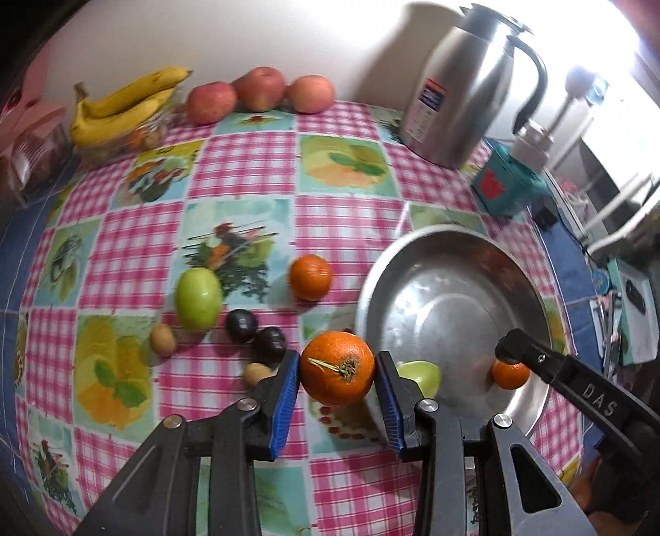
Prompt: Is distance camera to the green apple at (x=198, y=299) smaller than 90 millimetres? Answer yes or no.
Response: no

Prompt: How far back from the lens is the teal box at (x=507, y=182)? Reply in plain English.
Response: Around 248 millimetres.

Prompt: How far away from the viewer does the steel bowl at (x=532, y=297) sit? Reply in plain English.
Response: It's about 223 millimetres away.

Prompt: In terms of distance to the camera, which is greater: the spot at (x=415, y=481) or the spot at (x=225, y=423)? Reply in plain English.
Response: The spot at (x=415, y=481), by depth.

